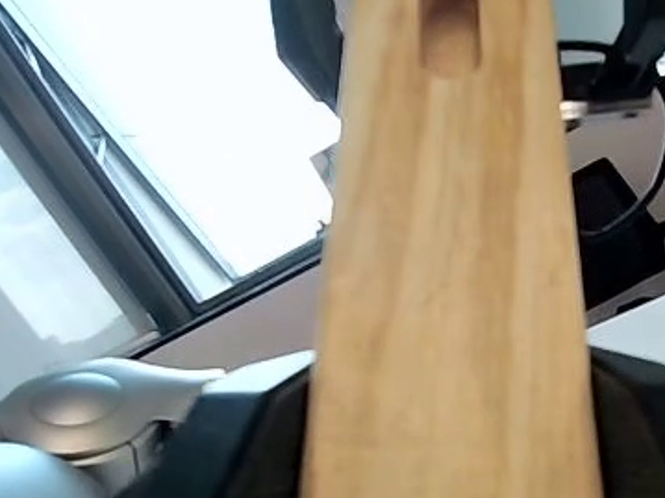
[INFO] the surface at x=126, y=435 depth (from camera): 0.30 m
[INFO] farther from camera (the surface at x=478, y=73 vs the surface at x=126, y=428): The surface at x=126, y=428
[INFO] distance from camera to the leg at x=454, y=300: 0.08 m
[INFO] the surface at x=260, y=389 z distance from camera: 0.08 m
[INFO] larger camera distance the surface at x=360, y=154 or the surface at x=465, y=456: The surface at x=360, y=154
